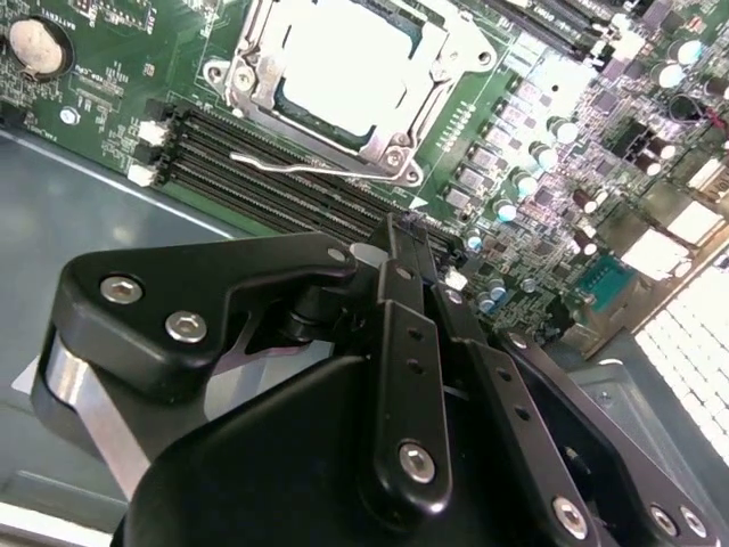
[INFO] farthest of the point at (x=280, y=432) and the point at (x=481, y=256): the point at (x=481, y=256)
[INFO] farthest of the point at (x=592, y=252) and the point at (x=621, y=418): the point at (x=592, y=252)
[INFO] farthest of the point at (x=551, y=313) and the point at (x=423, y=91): the point at (x=551, y=313)
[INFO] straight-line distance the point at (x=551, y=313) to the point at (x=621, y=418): 72 mm
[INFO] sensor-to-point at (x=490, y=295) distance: 226 mm
